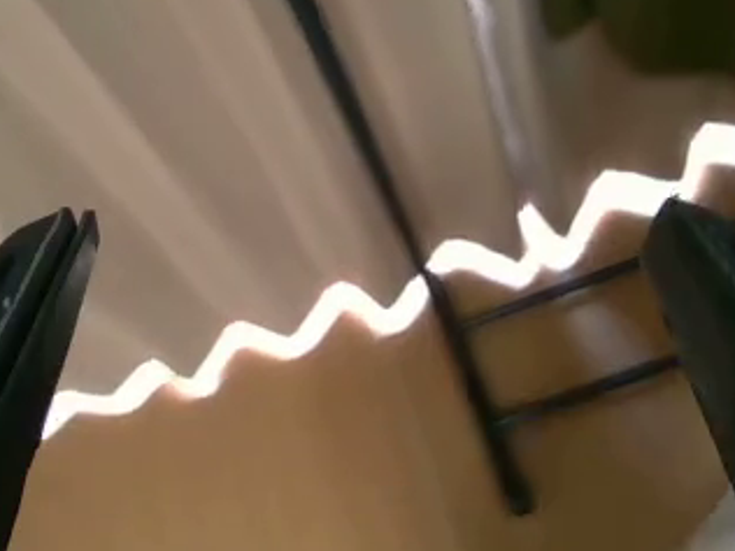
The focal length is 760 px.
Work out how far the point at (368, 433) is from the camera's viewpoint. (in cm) ~115.5 centimeters.
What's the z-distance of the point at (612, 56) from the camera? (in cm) ~86.4 centimeters.
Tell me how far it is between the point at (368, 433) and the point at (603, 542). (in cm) ~35.5 centimeters.
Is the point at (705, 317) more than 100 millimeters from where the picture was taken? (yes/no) Yes.
